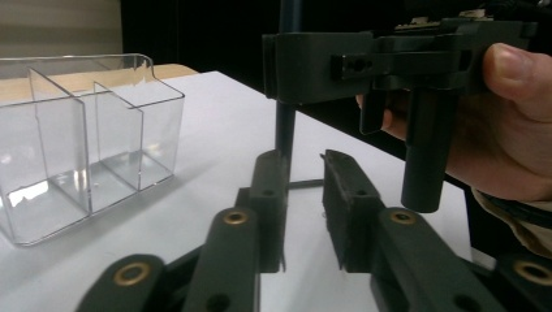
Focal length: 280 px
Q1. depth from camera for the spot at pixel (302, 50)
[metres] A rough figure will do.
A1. roughly 0.09 m

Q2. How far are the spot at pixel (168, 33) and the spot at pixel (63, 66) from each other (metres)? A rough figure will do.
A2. roughly 1.11 m

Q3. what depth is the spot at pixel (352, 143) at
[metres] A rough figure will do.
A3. roughly 0.47 m

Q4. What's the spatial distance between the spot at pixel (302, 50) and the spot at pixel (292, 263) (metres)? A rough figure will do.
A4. roughly 0.19 m

